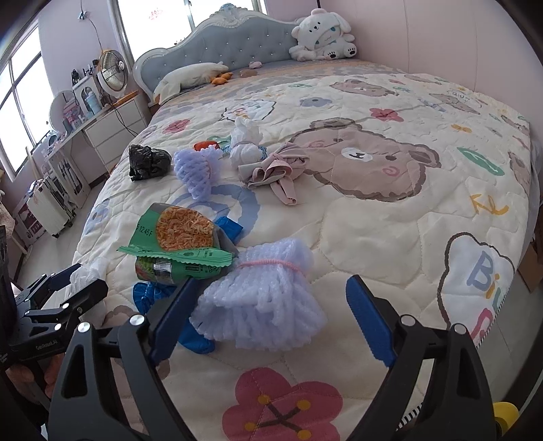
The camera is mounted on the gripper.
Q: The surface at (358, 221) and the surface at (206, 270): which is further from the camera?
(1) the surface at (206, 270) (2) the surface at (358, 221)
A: (2)
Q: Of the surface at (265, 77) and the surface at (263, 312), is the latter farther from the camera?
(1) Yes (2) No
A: (2)
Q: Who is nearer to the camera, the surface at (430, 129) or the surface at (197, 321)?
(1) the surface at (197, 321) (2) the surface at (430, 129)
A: (1)
